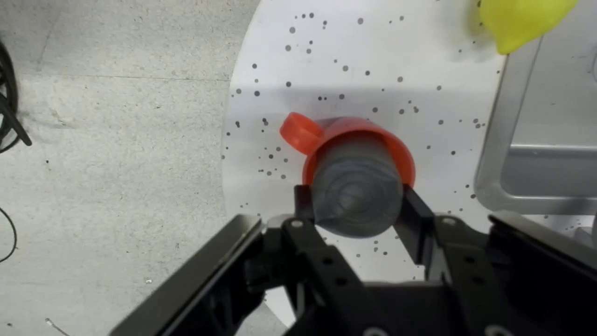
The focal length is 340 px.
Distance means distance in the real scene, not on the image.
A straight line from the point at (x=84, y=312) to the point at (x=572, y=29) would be 50.5 inches long.
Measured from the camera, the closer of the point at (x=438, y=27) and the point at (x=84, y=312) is the point at (x=438, y=27).
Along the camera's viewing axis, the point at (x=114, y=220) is 35.7 inches out.
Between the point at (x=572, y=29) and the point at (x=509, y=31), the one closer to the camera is the point at (x=509, y=31).
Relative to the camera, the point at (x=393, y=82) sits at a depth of 7.8 inches.
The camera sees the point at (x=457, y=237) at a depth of 4.4 inches.
